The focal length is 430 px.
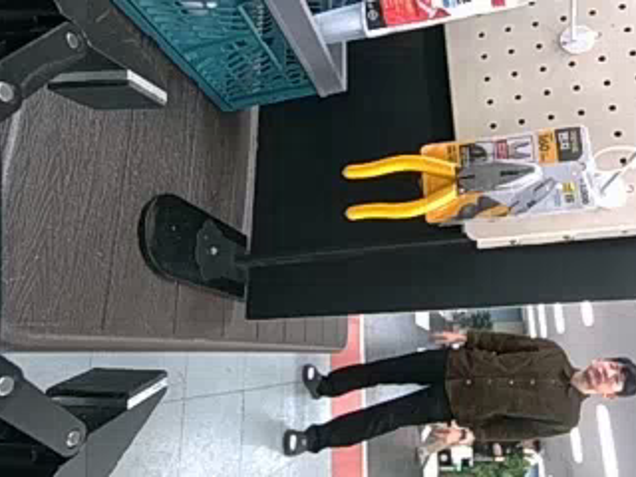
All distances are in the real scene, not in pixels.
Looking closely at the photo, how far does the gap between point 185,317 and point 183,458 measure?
4.263 ft

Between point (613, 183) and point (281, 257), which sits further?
point (281, 257)

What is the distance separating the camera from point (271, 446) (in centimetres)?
205.9

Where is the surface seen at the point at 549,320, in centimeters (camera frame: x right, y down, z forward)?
(180.5, 64.6, 319.4)

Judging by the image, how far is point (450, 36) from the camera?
0.482 meters

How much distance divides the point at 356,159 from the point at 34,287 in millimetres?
352

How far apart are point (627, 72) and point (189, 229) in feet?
1.524

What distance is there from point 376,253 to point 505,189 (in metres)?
0.180

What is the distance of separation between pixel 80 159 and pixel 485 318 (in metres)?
3.593

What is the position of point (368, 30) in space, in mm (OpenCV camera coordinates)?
(49, -200, 410)

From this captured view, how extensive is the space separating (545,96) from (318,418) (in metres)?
2.532

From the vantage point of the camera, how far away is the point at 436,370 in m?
2.191

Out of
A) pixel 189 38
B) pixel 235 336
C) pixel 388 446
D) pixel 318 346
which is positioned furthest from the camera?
pixel 388 446

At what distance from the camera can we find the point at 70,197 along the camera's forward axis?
1.054 feet

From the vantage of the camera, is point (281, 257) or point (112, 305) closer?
point (112, 305)

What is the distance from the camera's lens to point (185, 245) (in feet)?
1.405

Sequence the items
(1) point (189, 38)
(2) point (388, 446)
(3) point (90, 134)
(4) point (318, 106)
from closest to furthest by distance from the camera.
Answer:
(3) point (90, 134), (1) point (189, 38), (4) point (318, 106), (2) point (388, 446)

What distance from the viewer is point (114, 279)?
0.354m

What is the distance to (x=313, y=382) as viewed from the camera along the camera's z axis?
243.9cm

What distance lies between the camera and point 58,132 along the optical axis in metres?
0.316

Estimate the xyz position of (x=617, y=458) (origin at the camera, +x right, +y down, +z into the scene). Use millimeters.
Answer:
(2082, 1538, 2793)

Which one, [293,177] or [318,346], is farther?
[318,346]

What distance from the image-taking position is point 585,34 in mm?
422
